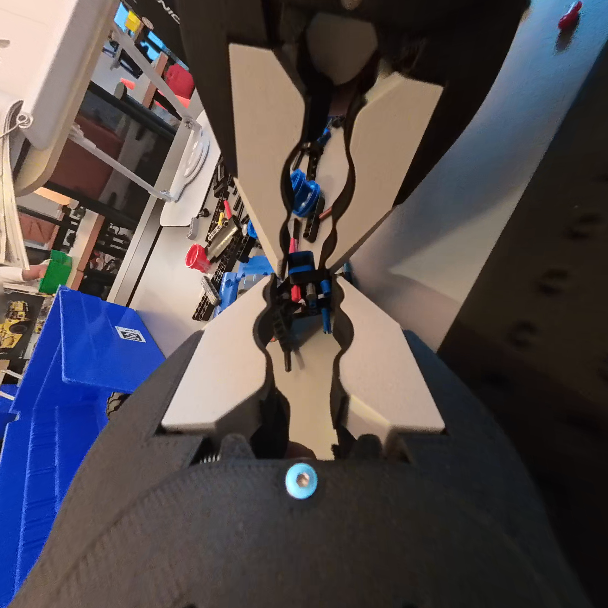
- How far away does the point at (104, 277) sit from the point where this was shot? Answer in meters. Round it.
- About 1.78 m
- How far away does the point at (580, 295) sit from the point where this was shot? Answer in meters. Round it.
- About 0.08 m
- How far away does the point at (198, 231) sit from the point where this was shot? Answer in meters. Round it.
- About 0.35 m
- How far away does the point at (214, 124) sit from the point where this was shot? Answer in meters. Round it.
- About 0.09 m
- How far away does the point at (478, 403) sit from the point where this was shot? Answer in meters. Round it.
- About 0.07 m
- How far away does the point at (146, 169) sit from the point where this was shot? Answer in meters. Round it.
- About 1.22 m
